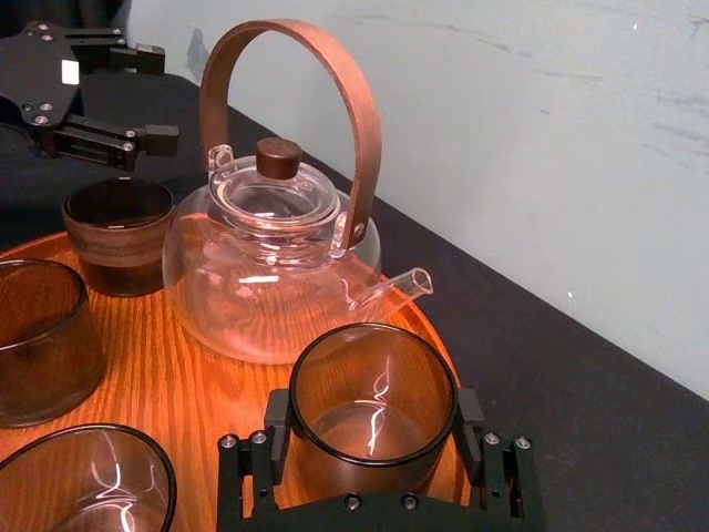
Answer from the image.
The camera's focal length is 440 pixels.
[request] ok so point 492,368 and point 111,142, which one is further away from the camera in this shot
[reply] point 492,368
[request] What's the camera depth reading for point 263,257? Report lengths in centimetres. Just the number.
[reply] 24.0
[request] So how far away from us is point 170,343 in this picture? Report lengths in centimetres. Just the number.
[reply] 27.7
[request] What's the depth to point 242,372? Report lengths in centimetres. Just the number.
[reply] 26.7
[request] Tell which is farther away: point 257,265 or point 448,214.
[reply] point 448,214
